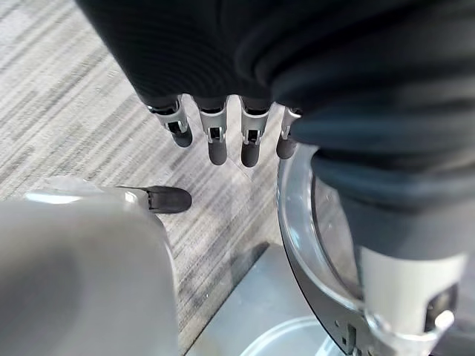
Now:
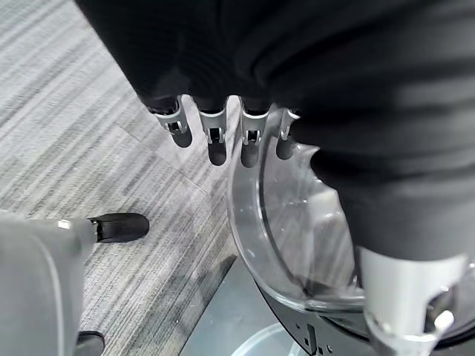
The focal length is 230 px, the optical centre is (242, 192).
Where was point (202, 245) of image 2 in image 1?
[238, 227]
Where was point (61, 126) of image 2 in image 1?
[121, 97]
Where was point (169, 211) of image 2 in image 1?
[211, 190]
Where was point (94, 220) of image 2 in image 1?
[145, 190]
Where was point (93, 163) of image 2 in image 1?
[146, 136]
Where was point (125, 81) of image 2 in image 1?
hidden
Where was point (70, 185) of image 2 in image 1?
[125, 155]
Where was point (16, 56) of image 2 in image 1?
[85, 23]
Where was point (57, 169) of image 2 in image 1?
[115, 138]
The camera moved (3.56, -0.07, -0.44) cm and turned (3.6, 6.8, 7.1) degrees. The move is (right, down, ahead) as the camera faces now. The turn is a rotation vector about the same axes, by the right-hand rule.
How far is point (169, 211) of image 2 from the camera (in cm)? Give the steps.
In image 1: (211, 190)
Lens distortion: small
Without the rotation = (211, 190) rotated by (-3.6, -6.8, -7.1) degrees = (183, 210)
Disparity in x = 183 - 169 = 14 px
Pixels from centre = 183 - 242 = -59 px
Depth = (focal length * move right - pixels from centre * move ahead) / disparity = (230 * 3.56 - (-59) * (-0.44)) / 14 = (818.8 - 25.96) / 14 = 792.84 / 14 = 56.6 cm
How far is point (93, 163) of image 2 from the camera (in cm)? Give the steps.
In image 1: (146, 136)
Lens distortion: small
Without the rotation = (146, 136) rotated by (-3.6, -6.8, -7.1) degrees = (108, 163)
Disparity in x = 108 - 93 = 15 px
Pixels from centre = 108 - 242 = -134 px
Depth = (focal length * move right - pixels from centre * move ahead) / disparity = (230 * 3.56 - (-134) * (-0.44)) / 15 = (818.8 - 58.96) / 15 = 759.84 / 15 = 50.7 cm
